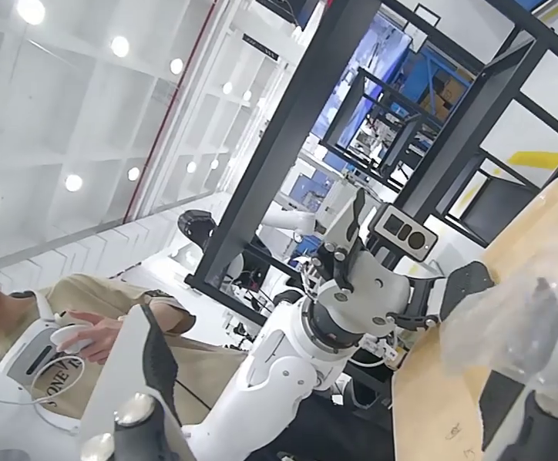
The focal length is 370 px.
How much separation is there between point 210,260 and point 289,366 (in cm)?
44.2

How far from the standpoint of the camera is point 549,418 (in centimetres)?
6.0

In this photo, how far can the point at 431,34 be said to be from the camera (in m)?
0.855

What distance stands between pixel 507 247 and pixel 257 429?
0.350m

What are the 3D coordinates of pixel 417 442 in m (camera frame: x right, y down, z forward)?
(0.097, 0.156, 0.245)

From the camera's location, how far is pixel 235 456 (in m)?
0.461

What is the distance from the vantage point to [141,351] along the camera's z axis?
106mm

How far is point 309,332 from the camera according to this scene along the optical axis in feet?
1.192

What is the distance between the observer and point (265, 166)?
809mm

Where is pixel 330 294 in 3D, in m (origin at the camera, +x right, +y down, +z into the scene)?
(0.040, 0.055, 0.302)

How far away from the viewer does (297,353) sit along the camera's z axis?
1.301 feet

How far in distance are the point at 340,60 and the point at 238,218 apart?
43.0cm

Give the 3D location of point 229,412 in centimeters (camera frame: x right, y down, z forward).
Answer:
(-6.1, 22.1, 44.9)

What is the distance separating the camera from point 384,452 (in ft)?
2.659

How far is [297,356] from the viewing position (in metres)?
0.398
